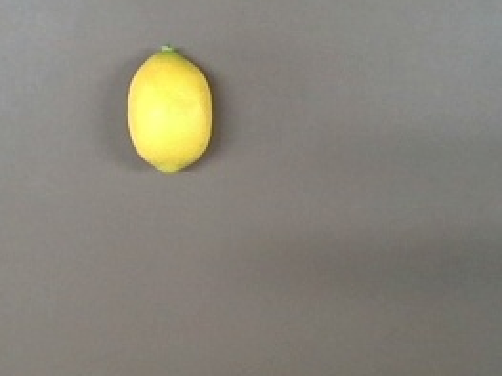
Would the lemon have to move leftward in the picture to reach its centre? No
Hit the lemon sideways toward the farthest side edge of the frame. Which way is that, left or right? Right
